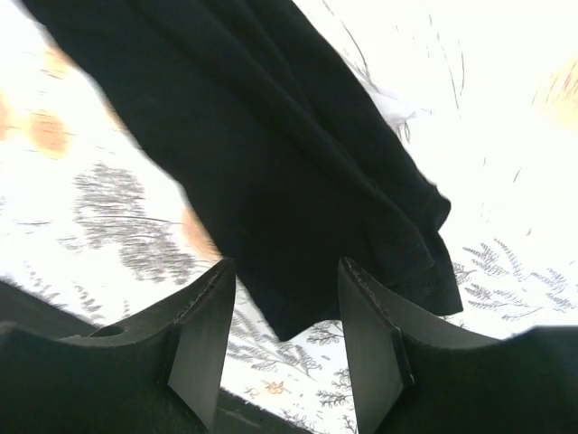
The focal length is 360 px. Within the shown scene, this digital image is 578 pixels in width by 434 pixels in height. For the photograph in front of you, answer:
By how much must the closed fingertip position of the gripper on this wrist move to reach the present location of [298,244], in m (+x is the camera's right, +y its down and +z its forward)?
(0.006, -0.007, 0.028)

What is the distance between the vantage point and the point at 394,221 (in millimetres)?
156

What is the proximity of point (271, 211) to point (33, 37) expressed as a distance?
0.471 ft

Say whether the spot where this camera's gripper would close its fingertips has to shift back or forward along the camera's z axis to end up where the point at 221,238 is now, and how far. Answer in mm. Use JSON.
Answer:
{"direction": "forward", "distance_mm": 39}

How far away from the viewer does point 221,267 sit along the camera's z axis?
12.9 cm

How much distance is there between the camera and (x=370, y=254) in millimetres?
166

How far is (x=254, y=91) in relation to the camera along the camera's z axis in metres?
0.150

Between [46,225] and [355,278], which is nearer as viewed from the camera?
[355,278]

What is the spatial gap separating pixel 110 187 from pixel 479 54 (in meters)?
0.187

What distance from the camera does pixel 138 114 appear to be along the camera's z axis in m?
0.172

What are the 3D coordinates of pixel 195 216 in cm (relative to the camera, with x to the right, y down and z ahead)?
(-5.0, -0.2, 18.9)

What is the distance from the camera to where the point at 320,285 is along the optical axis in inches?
7.18

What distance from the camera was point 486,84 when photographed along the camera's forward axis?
14.1 cm

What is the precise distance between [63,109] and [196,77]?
8.0cm

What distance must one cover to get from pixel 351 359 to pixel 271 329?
9.6 centimetres

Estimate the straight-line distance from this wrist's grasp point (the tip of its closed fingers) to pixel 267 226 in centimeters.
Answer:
3.4

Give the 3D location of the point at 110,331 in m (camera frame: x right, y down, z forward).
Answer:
(-0.037, 0.023, 0.074)

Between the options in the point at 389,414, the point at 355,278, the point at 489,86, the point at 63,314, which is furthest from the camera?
the point at 63,314

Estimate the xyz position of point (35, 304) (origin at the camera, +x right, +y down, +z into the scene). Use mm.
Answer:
(-174, 57, 241)

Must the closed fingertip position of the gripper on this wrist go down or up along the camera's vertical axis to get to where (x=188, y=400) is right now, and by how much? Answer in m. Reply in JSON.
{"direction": "down", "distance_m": 0.023}

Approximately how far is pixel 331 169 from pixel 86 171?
0.135 m

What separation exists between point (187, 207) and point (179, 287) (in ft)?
0.173

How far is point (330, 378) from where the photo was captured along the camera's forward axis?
0.696ft

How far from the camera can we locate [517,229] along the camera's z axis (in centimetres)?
15.9

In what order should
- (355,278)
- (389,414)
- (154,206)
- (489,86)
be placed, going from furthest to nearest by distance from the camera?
1. (154,206)
2. (489,86)
3. (355,278)
4. (389,414)

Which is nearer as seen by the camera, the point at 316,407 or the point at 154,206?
the point at 154,206

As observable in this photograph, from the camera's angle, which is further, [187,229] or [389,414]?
[187,229]
